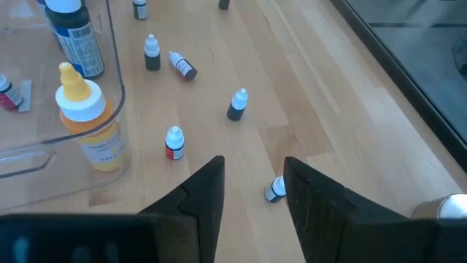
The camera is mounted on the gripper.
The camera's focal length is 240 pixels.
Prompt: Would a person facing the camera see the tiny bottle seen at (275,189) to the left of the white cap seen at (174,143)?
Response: yes

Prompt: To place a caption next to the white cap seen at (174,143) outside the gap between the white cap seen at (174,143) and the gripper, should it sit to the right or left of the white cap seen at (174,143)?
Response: left

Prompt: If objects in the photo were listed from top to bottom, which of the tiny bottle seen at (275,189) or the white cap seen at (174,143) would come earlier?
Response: the white cap

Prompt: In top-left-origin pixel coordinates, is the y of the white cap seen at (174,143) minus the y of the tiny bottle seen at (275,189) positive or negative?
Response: negative

